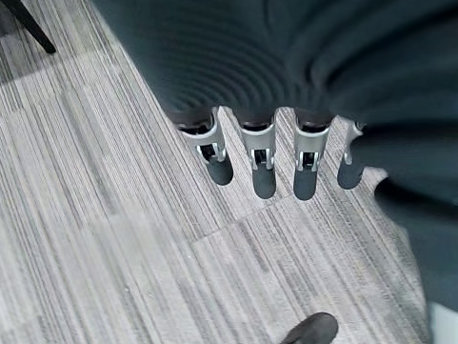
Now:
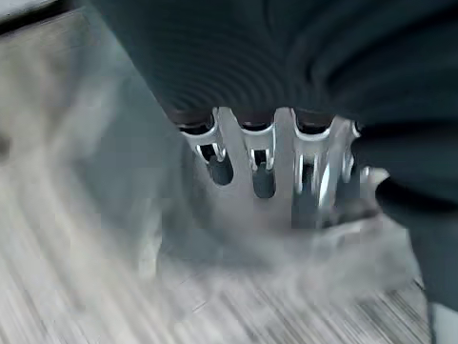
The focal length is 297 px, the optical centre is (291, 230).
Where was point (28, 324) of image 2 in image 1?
[63, 217]
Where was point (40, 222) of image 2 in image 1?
[82, 126]
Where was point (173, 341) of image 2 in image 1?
[188, 258]
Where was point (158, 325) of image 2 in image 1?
[177, 241]
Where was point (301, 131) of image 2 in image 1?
on the gripper
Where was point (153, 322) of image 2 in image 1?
[173, 238]
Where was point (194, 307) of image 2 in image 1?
[211, 232]
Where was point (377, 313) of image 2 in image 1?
[382, 272]
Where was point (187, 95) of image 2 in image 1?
on the gripper
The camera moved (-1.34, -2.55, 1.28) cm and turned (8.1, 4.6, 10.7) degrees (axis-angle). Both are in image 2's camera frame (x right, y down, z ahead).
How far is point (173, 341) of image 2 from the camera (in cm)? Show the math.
Match in image 1: (188, 258)
Lens distortion: small
Without the rotation = (188, 258) rotated by (-8.1, -4.6, -10.7) degrees = (169, 325)
Disparity in y = 325 − 341 = -16 px
Pixels from centre = 325 − 230 = 95 px
Depth = (focal length × move down − pixels from centre × move ahead) ÷ disparity = (297 × (-2.55) − 95 × 1.28) ÷ (-16) = (-757.35 − 121.6) ÷ (-16) = -878.95 ÷ (-16) = 54.9 cm
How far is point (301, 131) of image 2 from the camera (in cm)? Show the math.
Match in image 1: it moves with the camera, so can't triangulate
Depth ≈ 12.5 cm
